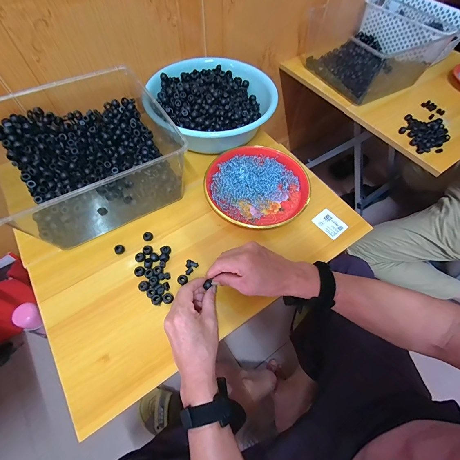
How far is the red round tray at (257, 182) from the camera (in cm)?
53.8
